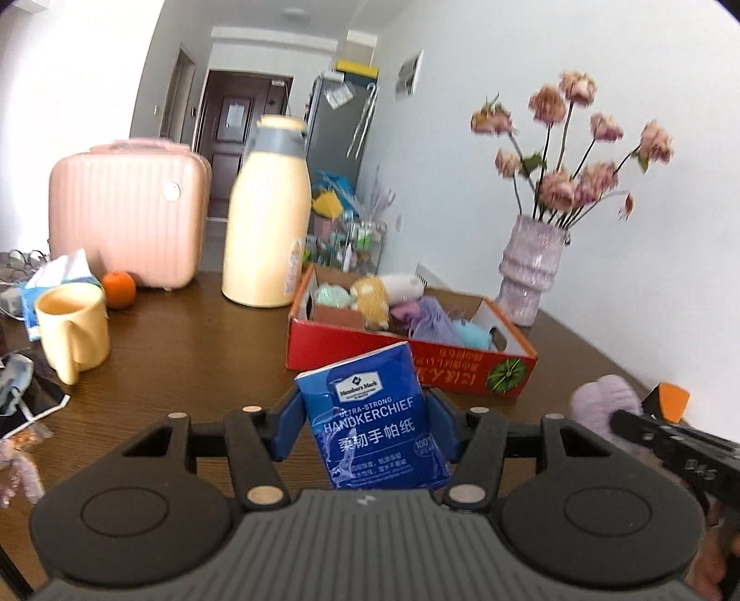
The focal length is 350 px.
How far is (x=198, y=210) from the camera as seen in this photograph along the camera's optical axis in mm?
497

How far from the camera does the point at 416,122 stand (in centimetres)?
187.6

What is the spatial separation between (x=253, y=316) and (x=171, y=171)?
269mm

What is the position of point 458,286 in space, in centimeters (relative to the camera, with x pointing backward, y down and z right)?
(-138.8, -9.0, 36.8)

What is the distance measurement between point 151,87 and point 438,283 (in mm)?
2770

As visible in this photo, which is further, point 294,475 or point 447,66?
point 447,66

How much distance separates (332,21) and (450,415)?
4.211 metres

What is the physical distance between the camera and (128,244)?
1.511 feet

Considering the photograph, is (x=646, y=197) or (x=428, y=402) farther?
(x=646, y=197)

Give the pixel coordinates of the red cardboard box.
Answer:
[421,364]

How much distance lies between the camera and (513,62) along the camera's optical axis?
3.330 ft

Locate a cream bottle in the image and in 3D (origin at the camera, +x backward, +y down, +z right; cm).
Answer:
(266, 217), at (-50.8, -14.0, -15.9)

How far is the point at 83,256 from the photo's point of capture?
0.385 metres

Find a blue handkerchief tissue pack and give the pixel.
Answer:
(375,416)

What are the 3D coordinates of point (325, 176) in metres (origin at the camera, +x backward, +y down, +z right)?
(-2.688, -1.086, -0.358)

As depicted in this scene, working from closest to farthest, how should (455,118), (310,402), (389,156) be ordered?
(310,402)
(455,118)
(389,156)

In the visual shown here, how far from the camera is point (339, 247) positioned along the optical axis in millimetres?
2358

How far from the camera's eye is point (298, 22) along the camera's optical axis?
9.584 feet

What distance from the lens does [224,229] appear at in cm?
403.2

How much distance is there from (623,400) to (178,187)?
61.8 cm
